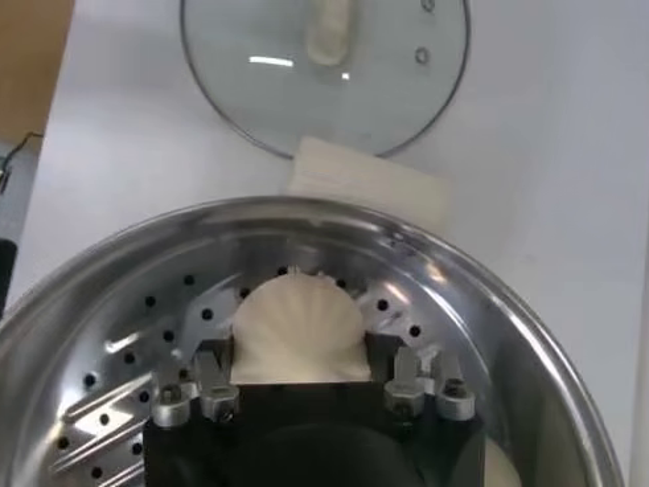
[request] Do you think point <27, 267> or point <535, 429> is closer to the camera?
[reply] Point <535, 429>
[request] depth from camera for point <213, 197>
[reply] About 40.5 centimetres
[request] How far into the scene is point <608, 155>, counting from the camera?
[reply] About 47.3 centimetres
